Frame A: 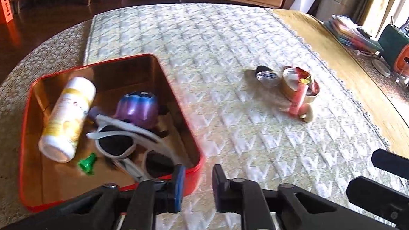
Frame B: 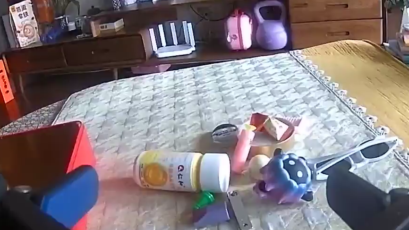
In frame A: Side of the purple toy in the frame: left.
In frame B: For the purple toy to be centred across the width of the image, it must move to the left.
